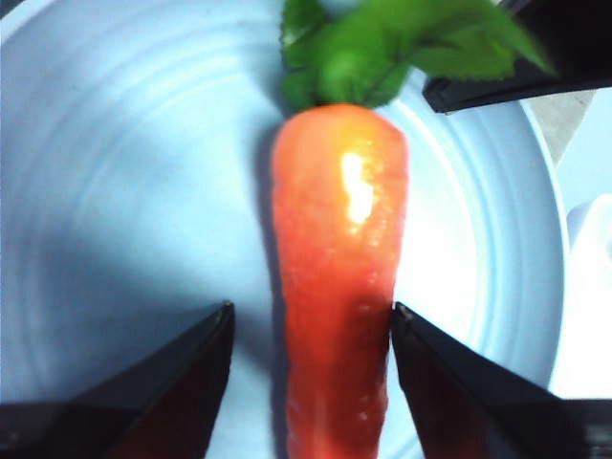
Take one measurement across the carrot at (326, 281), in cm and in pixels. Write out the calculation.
Physical size ≈ 3.3 cm
Endpoints: (282, 281), (394, 281)
Size in the image = 394 − 282 = 112 px
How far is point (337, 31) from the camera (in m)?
0.119
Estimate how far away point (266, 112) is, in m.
0.140
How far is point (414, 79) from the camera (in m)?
0.163
